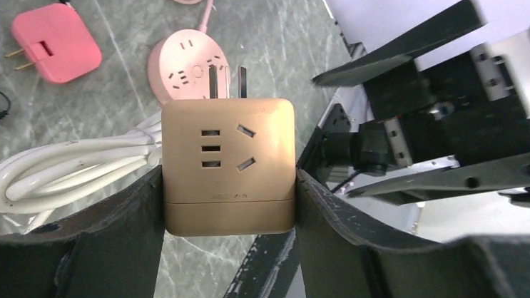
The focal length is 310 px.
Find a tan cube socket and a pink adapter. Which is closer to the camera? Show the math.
Tan cube socket: pixel (228, 135), depth ≈ 12.1 cm
Pink adapter: pixel (50, 32), depth ≈ 27.5 cm
Comparison: 12.1 < 27.5
Closer to the camera: tan cube socket
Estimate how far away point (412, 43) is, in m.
0.223
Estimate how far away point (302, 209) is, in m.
0.123
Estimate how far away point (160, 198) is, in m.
0.129
